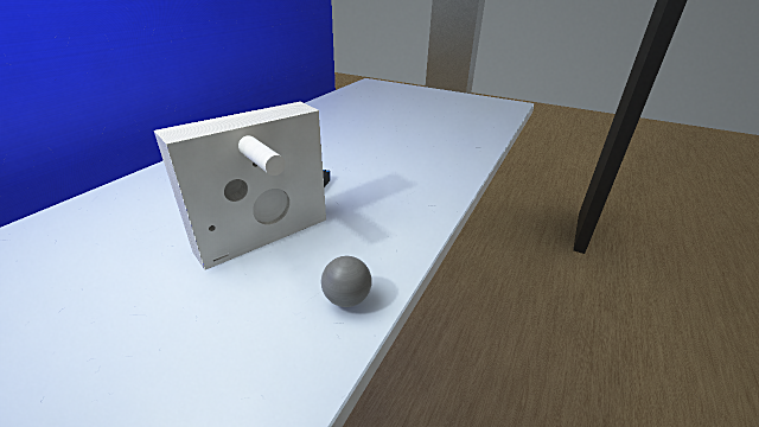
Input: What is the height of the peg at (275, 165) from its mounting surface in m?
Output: 0.07 metres
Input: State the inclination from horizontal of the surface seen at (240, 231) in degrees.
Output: 90°
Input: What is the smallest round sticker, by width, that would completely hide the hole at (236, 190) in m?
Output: 0.03 metres
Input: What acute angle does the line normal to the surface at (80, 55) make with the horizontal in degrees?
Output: 0°
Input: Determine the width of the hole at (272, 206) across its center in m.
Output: 0.05 metres
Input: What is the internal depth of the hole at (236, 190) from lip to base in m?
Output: 0.02 metres
